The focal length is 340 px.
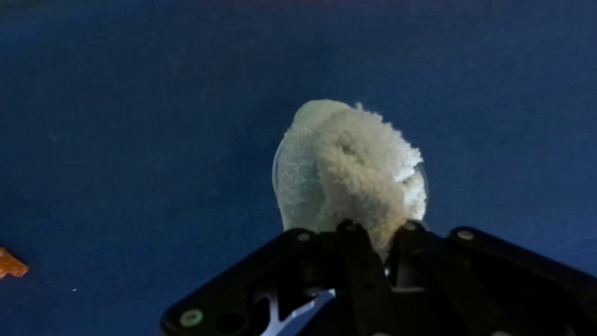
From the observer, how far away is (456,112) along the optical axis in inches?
11.16

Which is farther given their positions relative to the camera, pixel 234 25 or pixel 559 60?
pixel 559 60

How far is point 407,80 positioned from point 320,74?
0.071m

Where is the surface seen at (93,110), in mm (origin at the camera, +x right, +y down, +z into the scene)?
(-158, -45, 262)

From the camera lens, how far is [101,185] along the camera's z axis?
273 millimetres

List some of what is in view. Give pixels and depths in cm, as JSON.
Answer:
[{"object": "white towel", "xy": [357, 159], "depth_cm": 14.0}]

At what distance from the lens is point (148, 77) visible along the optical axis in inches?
10.23

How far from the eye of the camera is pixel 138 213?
0.919 feet

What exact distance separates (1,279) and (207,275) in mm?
165

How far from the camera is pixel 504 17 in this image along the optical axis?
0.883 ft

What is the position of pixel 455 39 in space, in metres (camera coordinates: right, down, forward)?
(0.122, -0.103, 0.270)

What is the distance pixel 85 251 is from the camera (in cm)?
28.3

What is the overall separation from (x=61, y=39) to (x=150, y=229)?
156mm

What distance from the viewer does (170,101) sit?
265mm

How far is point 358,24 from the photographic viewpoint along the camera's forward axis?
0.861ft

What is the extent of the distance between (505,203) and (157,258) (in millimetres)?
306

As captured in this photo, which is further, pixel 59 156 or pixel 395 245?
pixel 59 156
